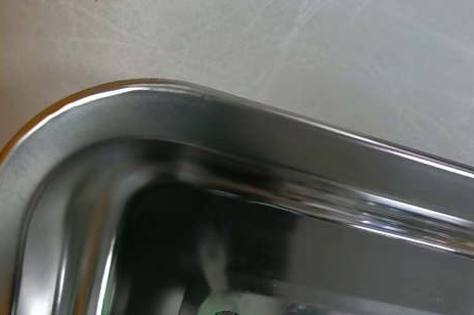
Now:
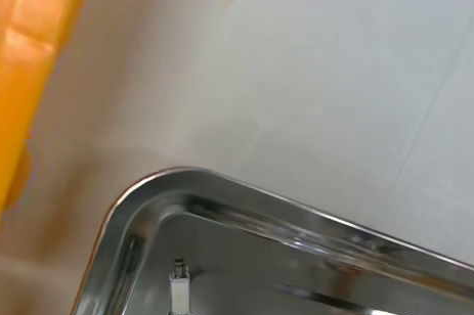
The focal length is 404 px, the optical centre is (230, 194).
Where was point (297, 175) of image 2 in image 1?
[390, 95]
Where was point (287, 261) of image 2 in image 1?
[374, 259]
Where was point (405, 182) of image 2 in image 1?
out of view
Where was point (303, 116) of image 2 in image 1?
out of view
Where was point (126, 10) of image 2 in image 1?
out of view
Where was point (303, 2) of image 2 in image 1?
out of view
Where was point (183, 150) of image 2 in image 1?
[159, 61]
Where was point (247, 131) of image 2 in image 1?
[283, 10]
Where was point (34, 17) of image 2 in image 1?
out of view
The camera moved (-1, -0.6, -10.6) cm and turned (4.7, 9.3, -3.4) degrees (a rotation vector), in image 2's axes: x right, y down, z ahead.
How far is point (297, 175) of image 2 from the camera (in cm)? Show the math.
Same point in image 1: (390, 95)
Lens distortion: small
Corrected for the turn = (390, 95) rotated by (-4.7, -9.3, 3.4) degrees = (321, 141)
Parallax in y = 141 - 175 = -34 px
Pixels from centre = 141 - 194 = -53 px
Depth = (focal length * move down - pixels from centre * move ahead) / parallax = (404 * (-0.6) - (-53) * (-10.6)) / (-34) = (-242.4 - 561.8) / (-34) = -804.2 / (-34) = 23.7 cm
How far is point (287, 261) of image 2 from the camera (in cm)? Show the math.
Same point in image 1: (374, 259)
Lens distortion: small
Corrected for the turn = (374, 259) rotated by (-4.7, -9.3, 3.4) degrees = (300, 296)
Parallax in y = 296 - 261 = 35 px
Pixels from centre = 296 - 194 = 102 px
Depth = (focal length * move down - pixels from centre * move ahead) / parallax = (404 * (-0.6) - 102 * (-10.6)) / 35 = (-242.4 - (-1081.2)) / 35 = 838.8 / 35 = 24.0 cm
